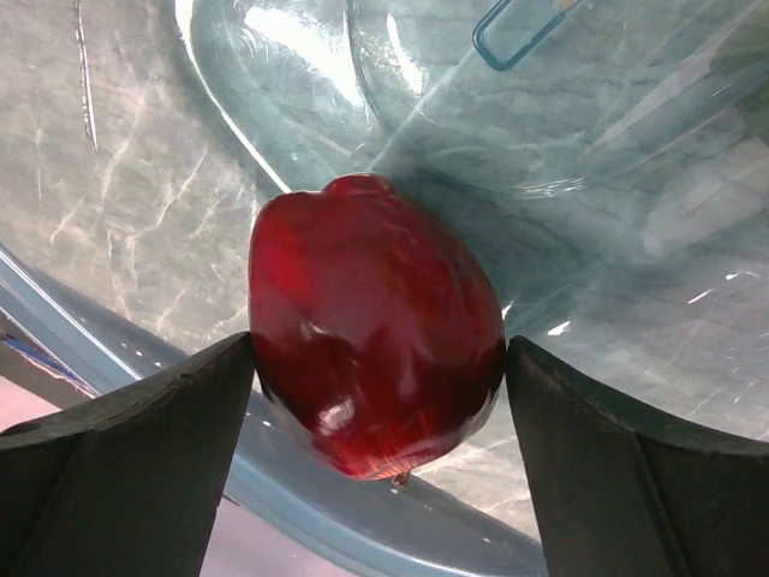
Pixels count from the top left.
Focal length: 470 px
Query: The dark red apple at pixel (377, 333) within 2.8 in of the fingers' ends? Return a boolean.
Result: true
